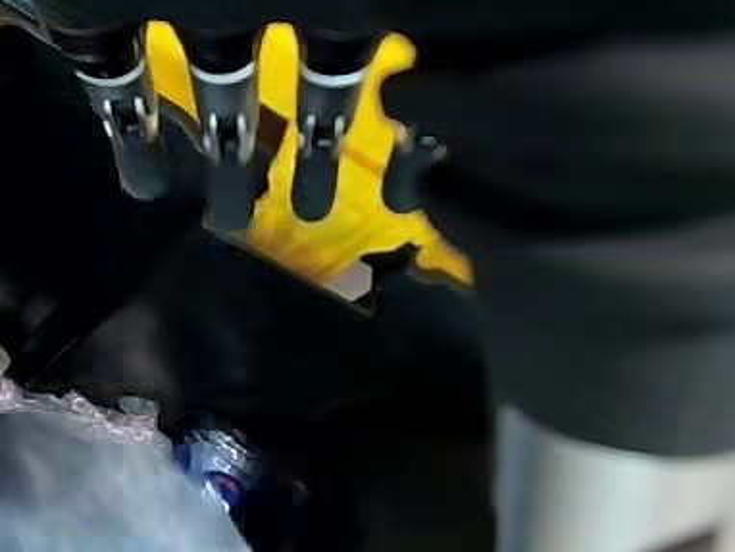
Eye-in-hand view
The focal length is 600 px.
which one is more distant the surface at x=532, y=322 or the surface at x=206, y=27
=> The surface at x=206, y=27.
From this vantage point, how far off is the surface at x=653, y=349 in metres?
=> Around 0.062 m.
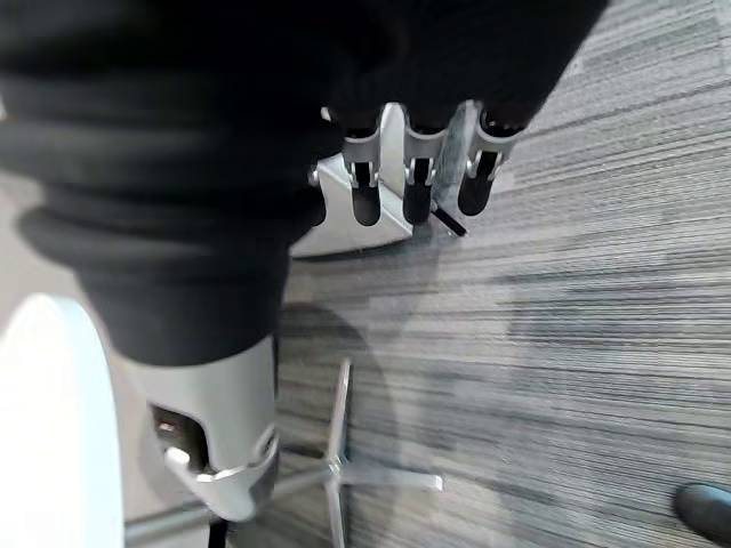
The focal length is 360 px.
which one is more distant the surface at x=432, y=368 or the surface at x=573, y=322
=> The surface at x=432, y=368.
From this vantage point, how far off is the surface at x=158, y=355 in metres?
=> Around 0.062 m.
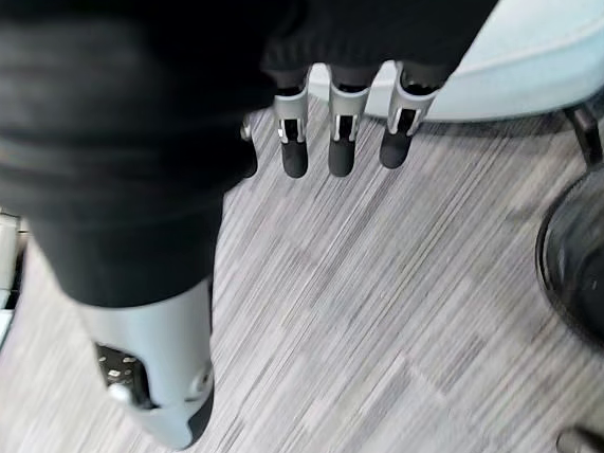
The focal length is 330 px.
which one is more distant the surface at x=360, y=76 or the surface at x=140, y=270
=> The surface at x=360, y=76.
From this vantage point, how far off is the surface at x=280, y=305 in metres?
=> Around 0.864 m.
